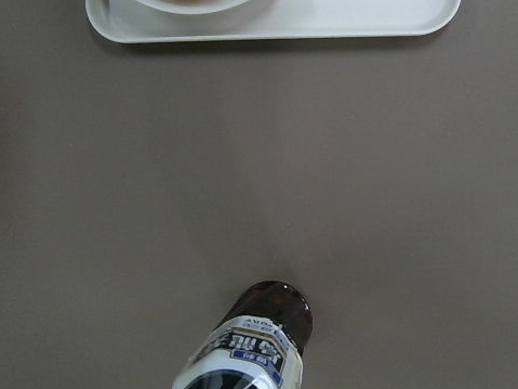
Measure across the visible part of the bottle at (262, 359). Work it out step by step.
Physical span ≈ 5.9 cm
Edges: (201, 347), (302, 368)
Span in pixels = √((302 - 201)² + (368 - 347)²) = 103 px
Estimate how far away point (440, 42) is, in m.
0.402
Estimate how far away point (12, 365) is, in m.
0.424
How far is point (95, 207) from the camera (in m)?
0.422
